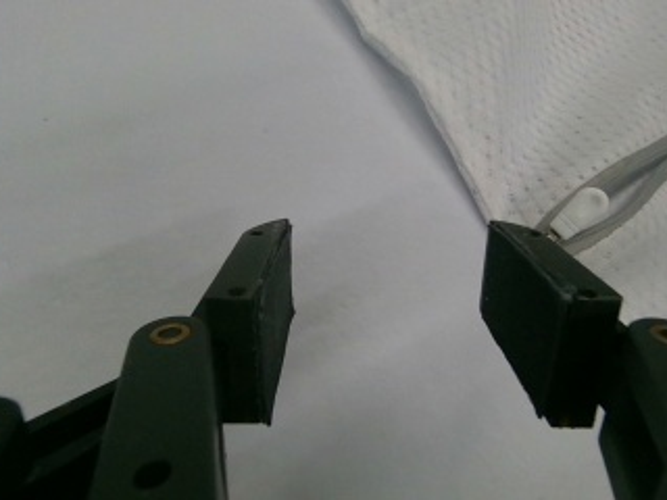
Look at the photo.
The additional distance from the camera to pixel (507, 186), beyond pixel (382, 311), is 2.4 centimetres.
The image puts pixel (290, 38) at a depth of 17.8 centimetres.
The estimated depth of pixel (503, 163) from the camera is 17.0 centimetres.
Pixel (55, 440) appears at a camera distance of 6.4 centimetres.
